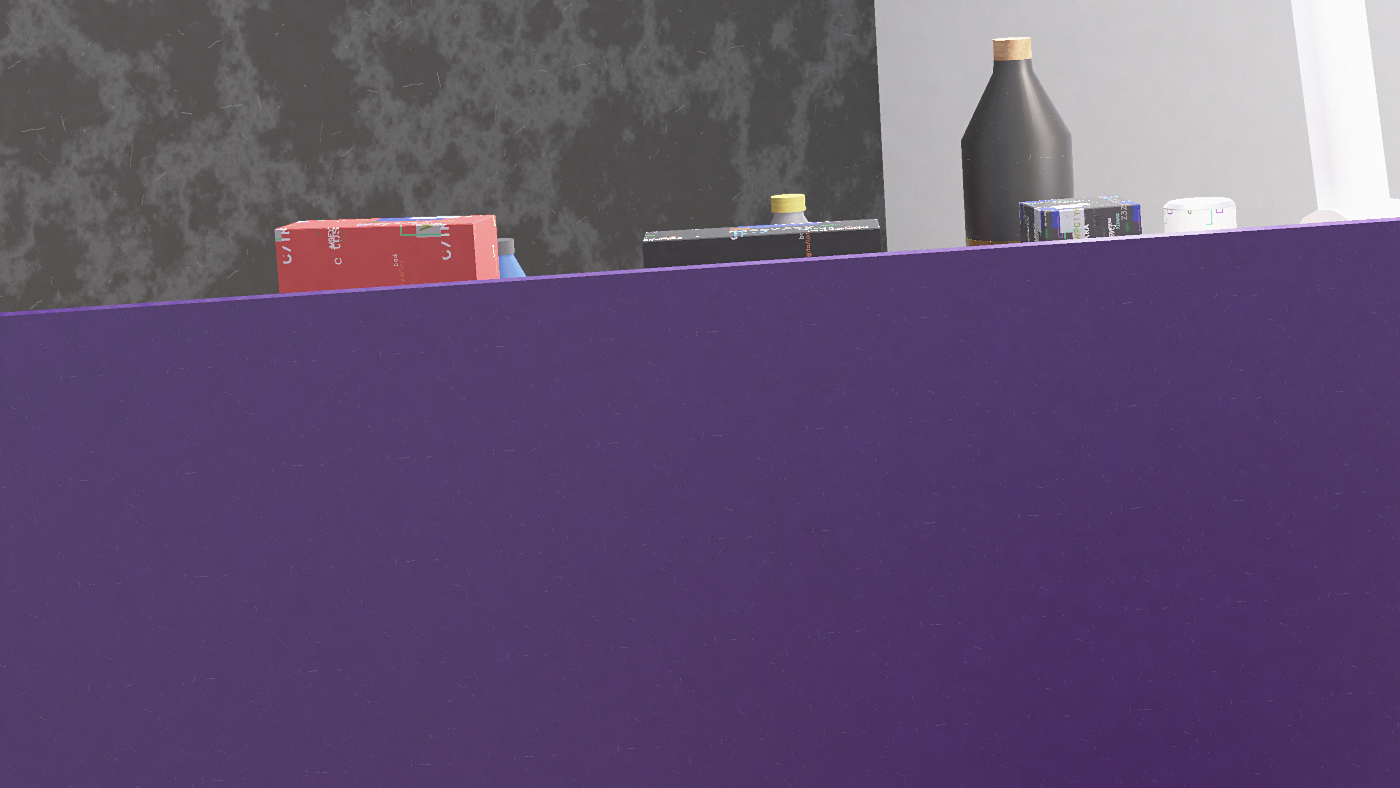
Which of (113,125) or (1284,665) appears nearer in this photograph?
(1284,665)

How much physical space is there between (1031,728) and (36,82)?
3.48 metres

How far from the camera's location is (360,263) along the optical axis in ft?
9.38

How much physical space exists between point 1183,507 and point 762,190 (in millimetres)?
4272

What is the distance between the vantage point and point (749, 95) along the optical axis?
22.088 ft

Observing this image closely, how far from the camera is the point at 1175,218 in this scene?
11.078 ft

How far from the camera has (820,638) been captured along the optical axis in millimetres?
2526

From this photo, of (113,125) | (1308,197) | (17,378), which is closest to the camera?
(17,378)

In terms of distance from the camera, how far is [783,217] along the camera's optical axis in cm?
321.9

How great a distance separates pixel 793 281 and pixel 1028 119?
1.490 ft

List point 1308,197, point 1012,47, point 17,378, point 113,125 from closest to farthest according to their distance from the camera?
point 17,378, point 1012,47, point 113,125, point 1308,197

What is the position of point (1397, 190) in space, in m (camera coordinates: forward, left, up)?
(6.096, -1.162, 0.339)

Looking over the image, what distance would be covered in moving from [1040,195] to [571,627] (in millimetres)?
599

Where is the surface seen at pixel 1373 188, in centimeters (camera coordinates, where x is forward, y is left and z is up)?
(305.4, -56.2, 17.2)

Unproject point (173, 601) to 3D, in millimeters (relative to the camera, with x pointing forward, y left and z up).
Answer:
(2489, 358, -141)

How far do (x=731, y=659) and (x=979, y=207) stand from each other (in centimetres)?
53.2

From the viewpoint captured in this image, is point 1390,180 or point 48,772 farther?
point 1390,180

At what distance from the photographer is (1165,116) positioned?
6.44 metres

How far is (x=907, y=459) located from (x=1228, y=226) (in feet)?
3.12

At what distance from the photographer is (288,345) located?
2.47 m

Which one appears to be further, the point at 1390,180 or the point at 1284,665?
the point at 1390,180

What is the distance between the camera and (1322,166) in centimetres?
306.3

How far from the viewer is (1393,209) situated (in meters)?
3.08
